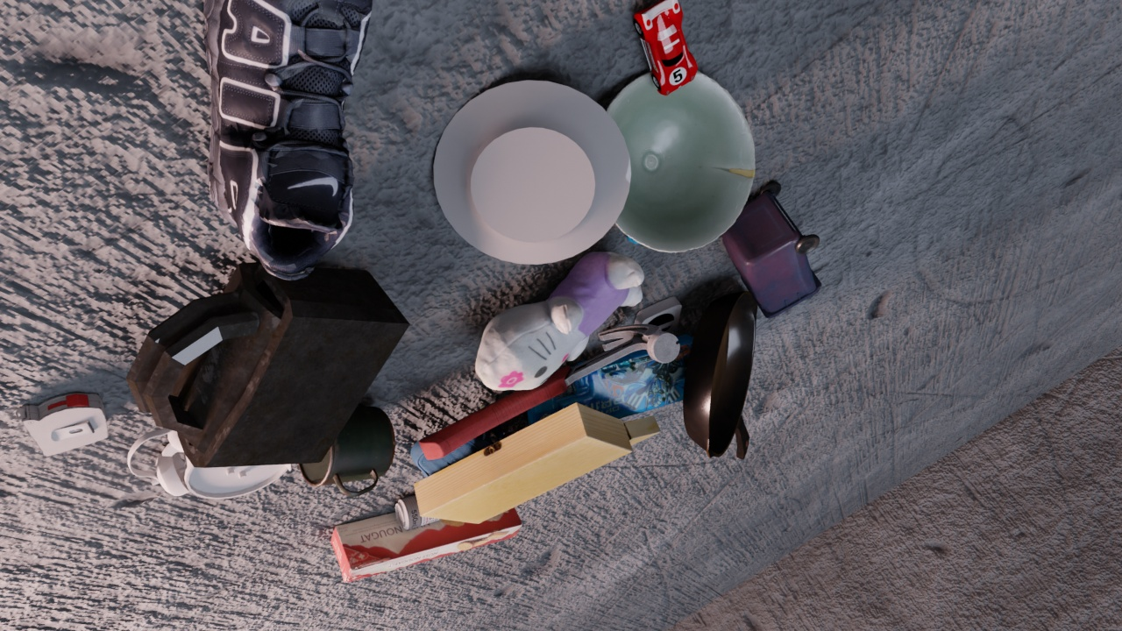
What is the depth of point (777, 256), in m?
0.956
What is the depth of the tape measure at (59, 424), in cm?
72.4
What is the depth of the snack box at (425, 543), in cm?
117.0
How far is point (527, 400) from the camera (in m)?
0.936
